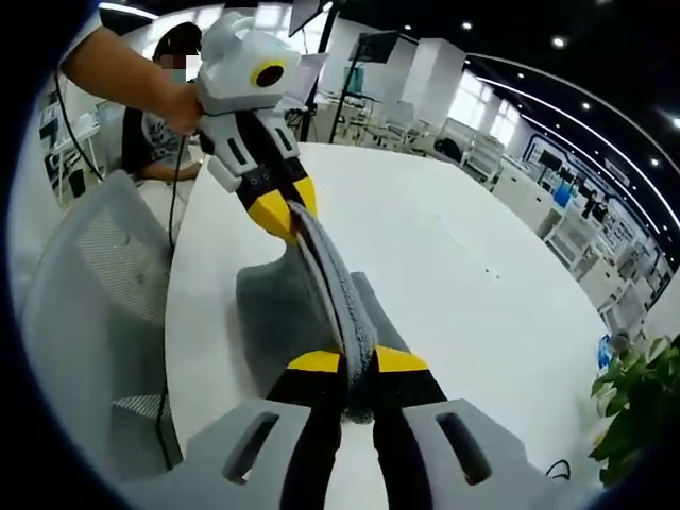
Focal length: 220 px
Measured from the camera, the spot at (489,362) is 27.4 cm away.
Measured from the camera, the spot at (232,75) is 10.7 cm away.
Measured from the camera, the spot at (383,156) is 85.0 cm away.
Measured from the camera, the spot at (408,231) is 48.3 cm away.
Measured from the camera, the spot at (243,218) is 38.8 cm away.
